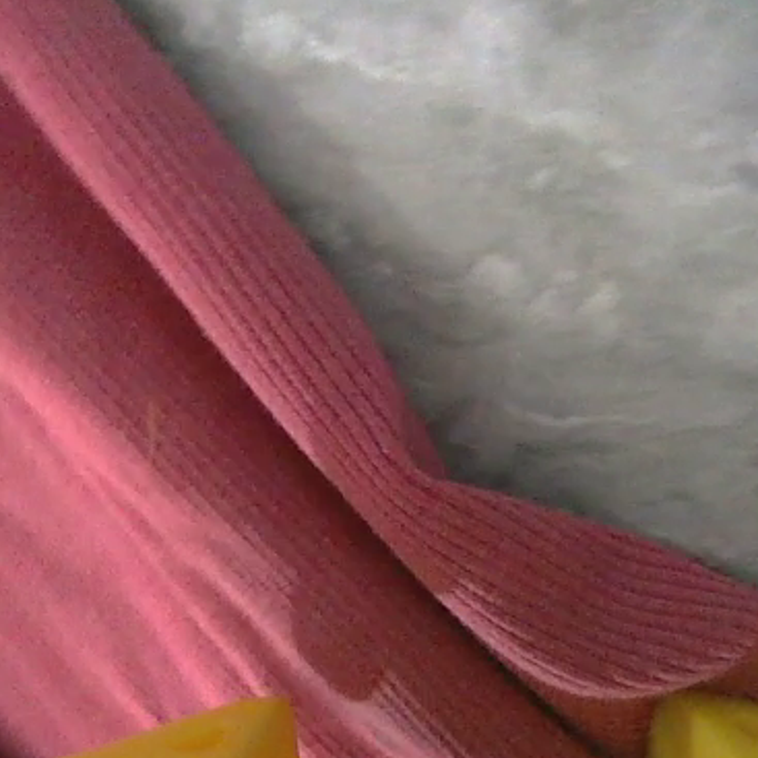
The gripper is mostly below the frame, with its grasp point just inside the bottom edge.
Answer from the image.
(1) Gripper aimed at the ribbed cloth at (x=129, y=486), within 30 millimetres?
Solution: no
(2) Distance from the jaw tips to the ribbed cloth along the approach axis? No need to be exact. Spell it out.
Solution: nineteen millimetres
